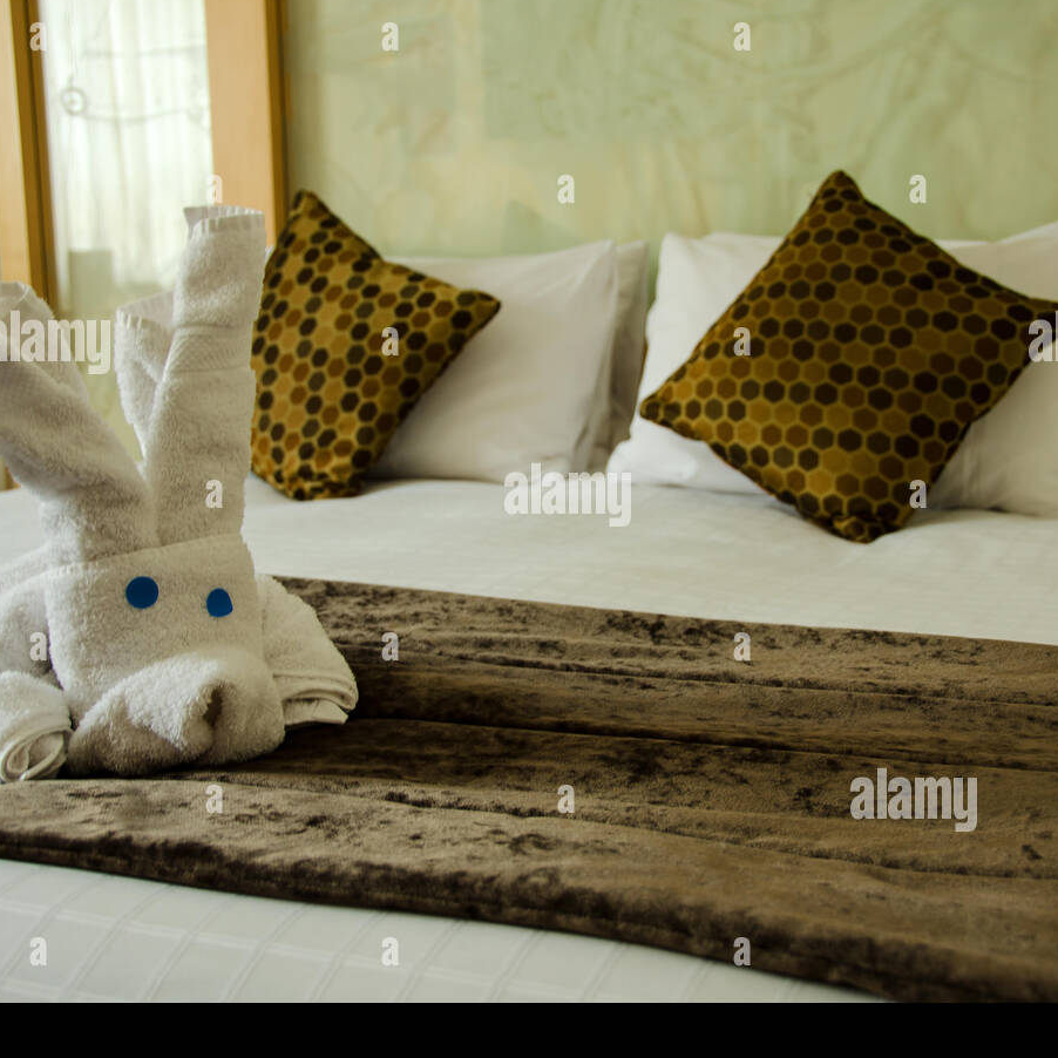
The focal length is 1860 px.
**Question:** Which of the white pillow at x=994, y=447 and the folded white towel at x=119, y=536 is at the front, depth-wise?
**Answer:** It's the folded white towel.

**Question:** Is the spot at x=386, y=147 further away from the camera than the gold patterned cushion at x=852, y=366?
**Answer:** yes

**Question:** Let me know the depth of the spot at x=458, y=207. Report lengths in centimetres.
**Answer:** About 283.9cm from the camera.

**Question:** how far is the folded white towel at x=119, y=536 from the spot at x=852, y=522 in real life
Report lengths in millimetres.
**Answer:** My estimate is 944mm.

